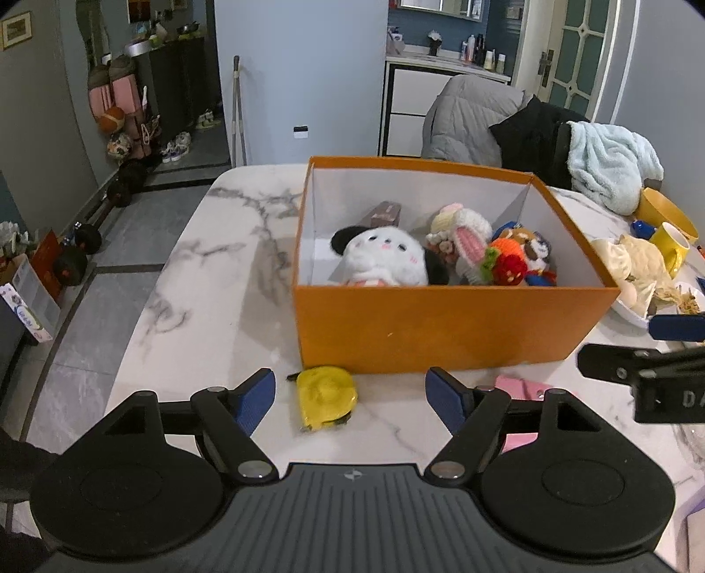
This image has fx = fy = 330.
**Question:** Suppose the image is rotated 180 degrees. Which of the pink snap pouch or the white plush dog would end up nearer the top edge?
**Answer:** The pink snap pouch

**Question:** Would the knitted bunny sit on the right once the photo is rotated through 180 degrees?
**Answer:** No

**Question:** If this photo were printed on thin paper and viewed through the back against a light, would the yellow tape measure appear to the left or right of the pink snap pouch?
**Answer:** Right

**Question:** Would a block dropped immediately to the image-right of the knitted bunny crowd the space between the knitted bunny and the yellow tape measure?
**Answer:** No

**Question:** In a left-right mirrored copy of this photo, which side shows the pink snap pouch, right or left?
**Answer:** Left

